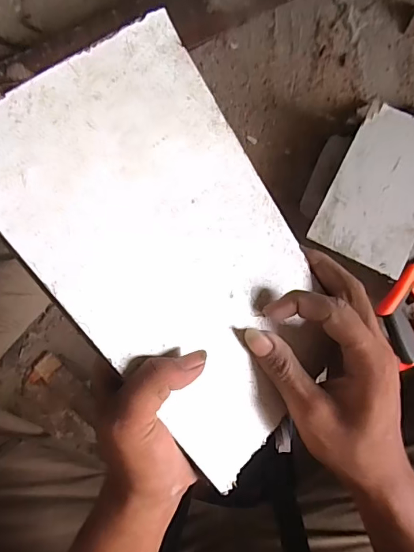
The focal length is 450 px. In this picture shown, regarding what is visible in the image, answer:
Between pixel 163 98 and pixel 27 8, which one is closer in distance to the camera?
pixel 163 98

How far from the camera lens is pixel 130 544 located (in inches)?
10.11

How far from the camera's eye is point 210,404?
270mm

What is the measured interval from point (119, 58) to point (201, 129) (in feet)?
0.192

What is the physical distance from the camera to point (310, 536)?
0.398 m

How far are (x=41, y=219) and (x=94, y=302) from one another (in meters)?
0.049

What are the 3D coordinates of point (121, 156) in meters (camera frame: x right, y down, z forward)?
(-0.046, -0.063, 0.243)

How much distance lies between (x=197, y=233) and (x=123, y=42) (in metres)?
0.109

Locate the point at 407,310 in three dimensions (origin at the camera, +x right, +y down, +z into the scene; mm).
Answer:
(332, 59, 753)

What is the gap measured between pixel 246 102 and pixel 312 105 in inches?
4.53

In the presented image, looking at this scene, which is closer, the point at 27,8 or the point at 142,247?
the point at 142,247

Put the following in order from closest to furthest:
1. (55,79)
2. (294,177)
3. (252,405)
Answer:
(55,79)
(252,405)
(294,177)

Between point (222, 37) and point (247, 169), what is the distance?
2.138ft

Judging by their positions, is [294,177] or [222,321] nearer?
[222,321]

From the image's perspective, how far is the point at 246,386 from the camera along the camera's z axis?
11.20 inches

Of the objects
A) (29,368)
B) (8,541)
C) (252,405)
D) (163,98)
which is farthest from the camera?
(29,368)

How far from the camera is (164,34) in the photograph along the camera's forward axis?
26.2 centimetres

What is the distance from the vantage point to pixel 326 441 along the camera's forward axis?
10.50 inches

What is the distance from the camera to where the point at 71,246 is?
0.227 metres

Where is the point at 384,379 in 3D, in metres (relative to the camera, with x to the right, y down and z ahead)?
(0.105, 0.062, 0.265)

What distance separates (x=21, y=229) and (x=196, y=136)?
4.61 inches

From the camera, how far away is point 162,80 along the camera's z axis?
10.20 inches

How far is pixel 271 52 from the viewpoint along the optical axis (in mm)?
832
